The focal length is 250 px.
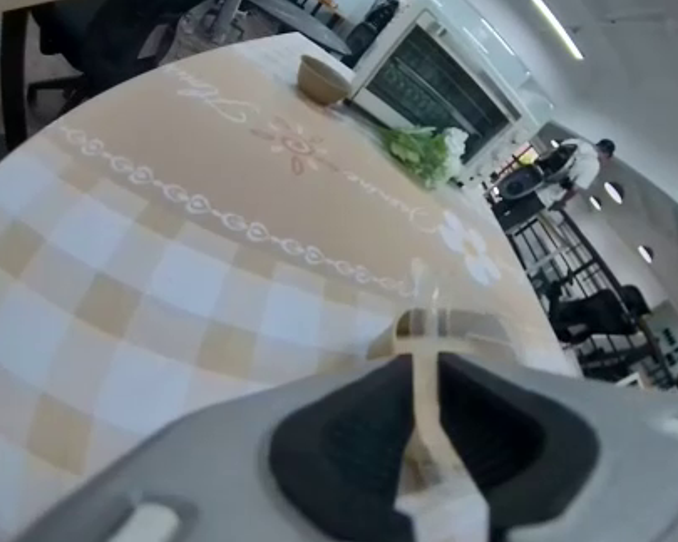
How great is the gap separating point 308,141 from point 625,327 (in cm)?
241.2

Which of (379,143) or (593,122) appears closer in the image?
(379,143)

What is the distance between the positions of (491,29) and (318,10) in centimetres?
309.8

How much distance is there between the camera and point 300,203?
0.257 m

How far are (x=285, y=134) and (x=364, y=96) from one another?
26.3 centimetres

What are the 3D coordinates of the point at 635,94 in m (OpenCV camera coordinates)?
(4.843, -2.939, 1.672)

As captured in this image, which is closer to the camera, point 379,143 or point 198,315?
point 198,315

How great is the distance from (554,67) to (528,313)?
5745 mm

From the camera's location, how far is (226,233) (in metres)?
0.196

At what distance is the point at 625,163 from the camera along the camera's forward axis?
190.3cm

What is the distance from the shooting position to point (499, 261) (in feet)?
1.585

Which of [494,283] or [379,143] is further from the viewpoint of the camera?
[379,143]

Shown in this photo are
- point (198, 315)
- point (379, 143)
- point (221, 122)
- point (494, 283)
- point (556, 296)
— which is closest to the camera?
point (198, 315)

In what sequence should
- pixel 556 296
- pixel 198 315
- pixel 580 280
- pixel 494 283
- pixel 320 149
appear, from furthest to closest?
pixel 580 280
pixel 556 296
pixel 494 283
pixel 320 149
pixel 198 315

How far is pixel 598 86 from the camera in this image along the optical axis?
7.877 feet

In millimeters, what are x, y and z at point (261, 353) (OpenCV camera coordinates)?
(-50, 53, 166)

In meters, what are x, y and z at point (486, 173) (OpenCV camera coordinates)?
(0.378, -0.255, 0.550)

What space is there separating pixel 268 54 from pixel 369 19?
329.7cm

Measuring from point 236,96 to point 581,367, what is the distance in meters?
3.708

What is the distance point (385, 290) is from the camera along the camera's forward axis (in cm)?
25.6

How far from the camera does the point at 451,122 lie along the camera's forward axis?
0.477 m

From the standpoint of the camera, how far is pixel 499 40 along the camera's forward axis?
8.996 ft

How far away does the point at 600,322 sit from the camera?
4.376 ft
